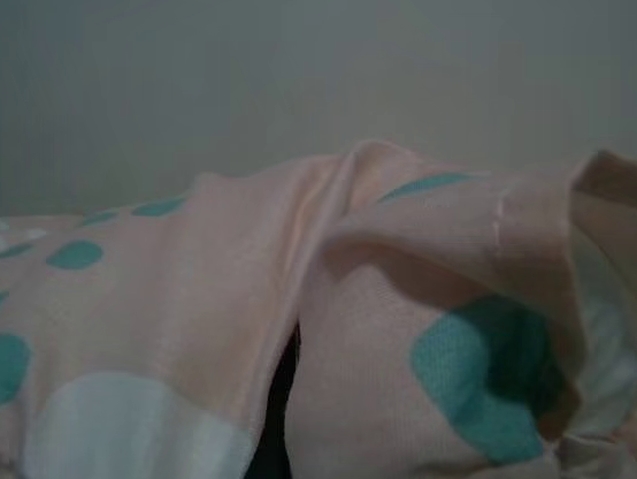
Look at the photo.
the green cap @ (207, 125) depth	Not in the image.
pink cloth in view	Y.
